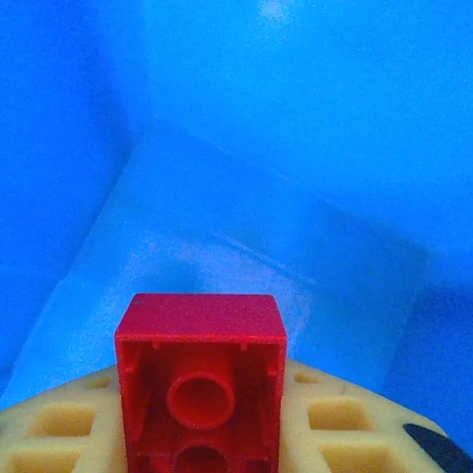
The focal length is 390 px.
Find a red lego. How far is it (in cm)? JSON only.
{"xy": [201, 357], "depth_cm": 6.8}
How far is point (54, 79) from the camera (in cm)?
7.7
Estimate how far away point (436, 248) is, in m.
0.14
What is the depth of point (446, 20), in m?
0.07
